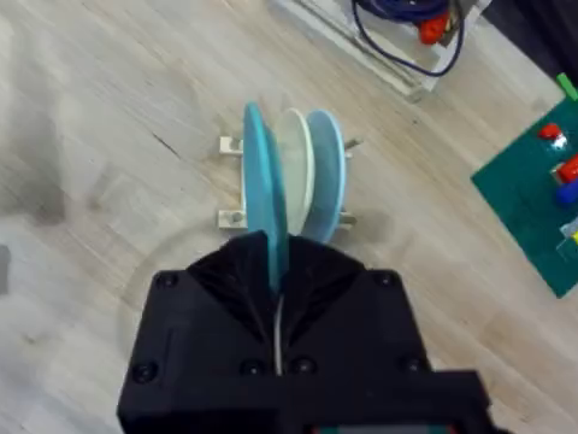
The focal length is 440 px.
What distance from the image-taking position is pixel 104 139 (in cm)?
39.5

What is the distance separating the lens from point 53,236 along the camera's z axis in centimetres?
38.6

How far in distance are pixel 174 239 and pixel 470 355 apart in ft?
1.046

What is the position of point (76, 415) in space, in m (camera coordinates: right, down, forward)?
(-0.190, 0.177, 0.388)

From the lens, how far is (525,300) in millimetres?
469

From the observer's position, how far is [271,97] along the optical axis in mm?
424

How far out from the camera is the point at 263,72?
1.386 ft

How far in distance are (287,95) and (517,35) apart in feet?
4.615

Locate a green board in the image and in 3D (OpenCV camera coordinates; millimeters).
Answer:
(556,199), at (279, -18, 469)

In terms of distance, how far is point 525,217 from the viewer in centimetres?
46.7

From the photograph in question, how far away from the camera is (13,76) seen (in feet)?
1.252

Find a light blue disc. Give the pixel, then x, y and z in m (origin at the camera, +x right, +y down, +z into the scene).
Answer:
(326,175), at (0.028, -0.032, 0.334)

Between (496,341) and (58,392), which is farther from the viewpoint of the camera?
(496,341)

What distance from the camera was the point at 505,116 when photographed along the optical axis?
0.468m

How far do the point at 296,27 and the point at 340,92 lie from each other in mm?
76

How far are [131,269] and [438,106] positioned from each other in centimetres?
34.2

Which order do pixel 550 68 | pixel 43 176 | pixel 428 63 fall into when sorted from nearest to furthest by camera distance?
1. pixel 43 176
2. pixel 428 63
3. pixel 550 68

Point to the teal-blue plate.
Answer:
(264, 194)

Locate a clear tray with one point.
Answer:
[364,54]

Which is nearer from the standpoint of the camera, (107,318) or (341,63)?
(107,318)

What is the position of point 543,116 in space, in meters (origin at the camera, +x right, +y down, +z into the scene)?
(0.270, -0.107, 0.475)

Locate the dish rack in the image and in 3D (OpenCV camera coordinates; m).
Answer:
(233, 217), at (-0.051, 0.000, 0.401)

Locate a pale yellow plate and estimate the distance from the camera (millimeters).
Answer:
(298,175), 336 millimeters
